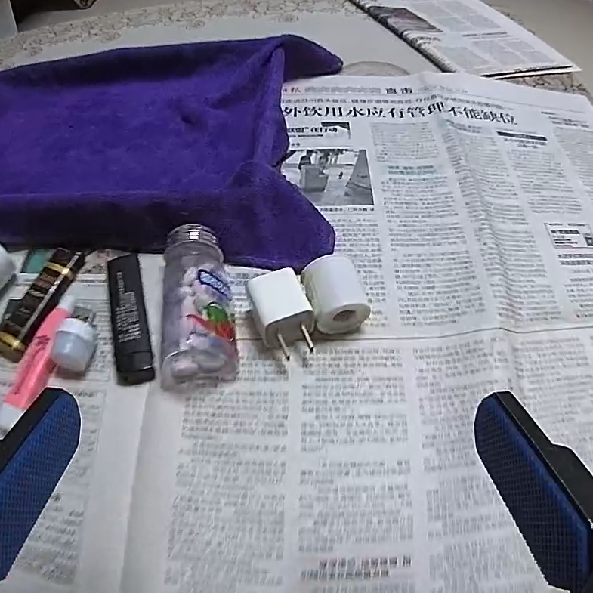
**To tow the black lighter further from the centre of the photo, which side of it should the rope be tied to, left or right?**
Left.

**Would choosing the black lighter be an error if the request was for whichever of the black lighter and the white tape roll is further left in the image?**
No.

